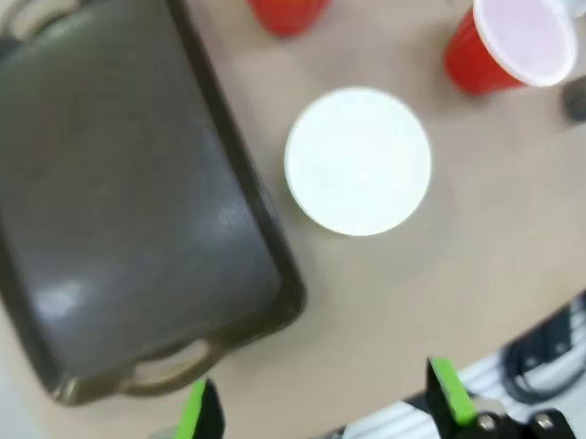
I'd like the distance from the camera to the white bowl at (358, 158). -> About 294 mm.
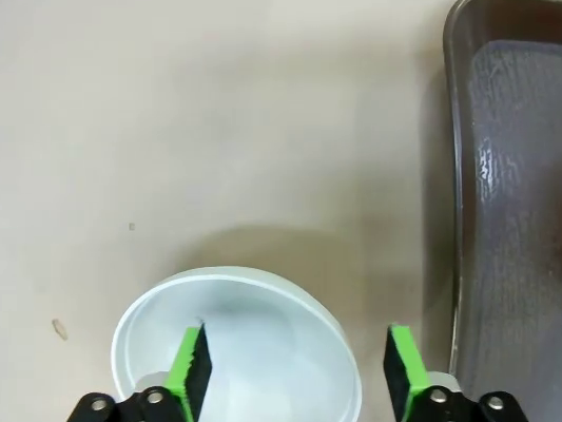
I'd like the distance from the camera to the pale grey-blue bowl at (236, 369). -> About 200 mm.
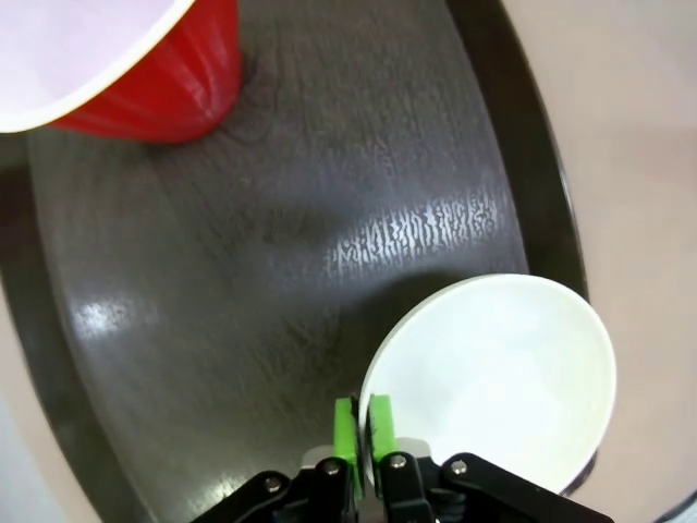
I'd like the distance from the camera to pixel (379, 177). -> About 181 mm.
